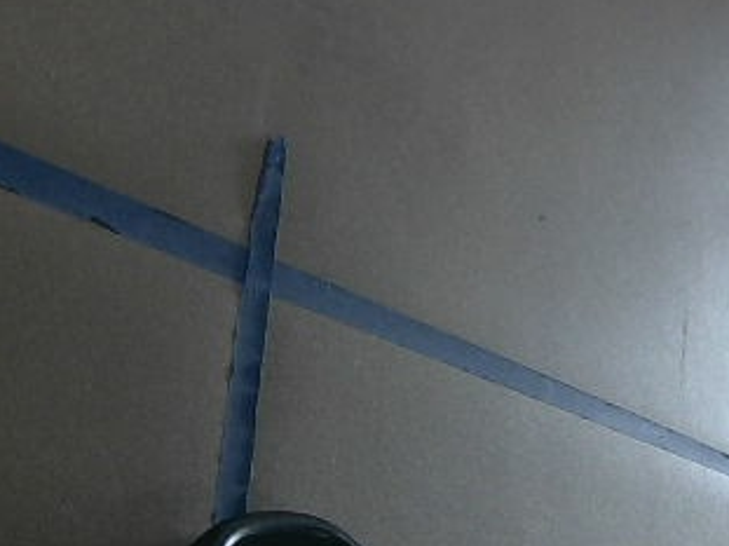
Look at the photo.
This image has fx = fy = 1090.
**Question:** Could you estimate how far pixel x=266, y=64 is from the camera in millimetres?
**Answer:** 304 millimeters.

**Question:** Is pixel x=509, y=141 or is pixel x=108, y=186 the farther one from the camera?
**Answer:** Pixel x=509, y=141.

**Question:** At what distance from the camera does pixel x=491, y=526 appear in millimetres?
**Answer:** 345 millimeters.

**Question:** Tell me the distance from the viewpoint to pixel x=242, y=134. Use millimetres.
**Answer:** 293 millimeters.

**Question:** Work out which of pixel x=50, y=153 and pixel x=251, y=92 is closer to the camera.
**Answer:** Pixel x=50, y=153.

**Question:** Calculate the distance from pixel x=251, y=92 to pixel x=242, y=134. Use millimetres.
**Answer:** 13 millimeters.

